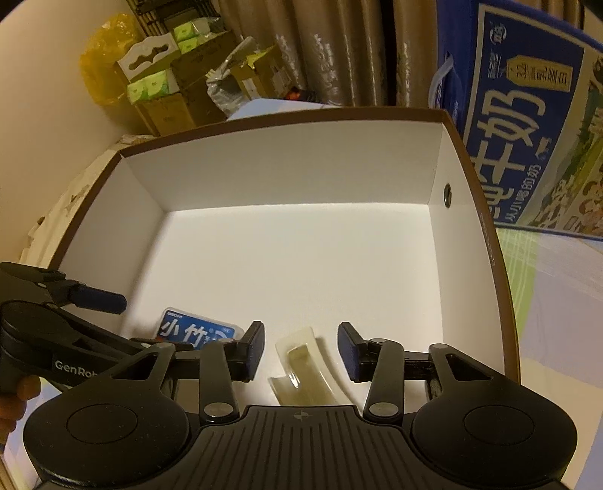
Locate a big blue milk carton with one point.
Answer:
(528,113)

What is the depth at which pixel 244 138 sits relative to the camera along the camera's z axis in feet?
0.78

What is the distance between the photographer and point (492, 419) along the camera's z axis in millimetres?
46

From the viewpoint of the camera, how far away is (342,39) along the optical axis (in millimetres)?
1035

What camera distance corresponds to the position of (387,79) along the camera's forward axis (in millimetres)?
1092

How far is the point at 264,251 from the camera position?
0.947 feet

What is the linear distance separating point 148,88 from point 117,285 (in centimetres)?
90.1

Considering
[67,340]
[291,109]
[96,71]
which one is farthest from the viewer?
[96,71]

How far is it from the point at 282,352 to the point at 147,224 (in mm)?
250

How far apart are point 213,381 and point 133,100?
1203 mm

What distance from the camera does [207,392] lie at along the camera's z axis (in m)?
0.06

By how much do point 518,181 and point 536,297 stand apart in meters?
0.11

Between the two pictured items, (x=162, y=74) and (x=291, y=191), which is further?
(x=162, y=74)

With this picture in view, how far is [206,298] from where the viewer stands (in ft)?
0.90

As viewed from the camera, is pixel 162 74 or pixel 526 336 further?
pixel 162 74

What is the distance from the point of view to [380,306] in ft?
0.78

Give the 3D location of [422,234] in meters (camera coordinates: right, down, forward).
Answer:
(0.121, -0.026, 0.263)

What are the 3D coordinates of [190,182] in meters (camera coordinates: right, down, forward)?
(-0.128, -0.090, 0.299)

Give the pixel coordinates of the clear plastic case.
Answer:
(305,366)
